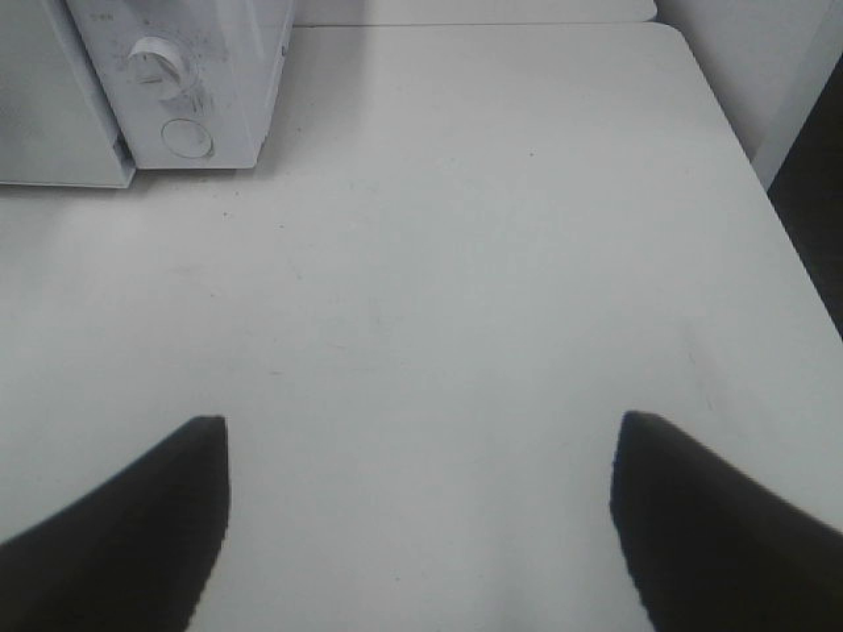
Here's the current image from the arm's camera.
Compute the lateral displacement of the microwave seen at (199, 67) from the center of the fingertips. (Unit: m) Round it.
0.14 m left

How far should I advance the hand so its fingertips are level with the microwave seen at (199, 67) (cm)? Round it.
approx. 38 cm

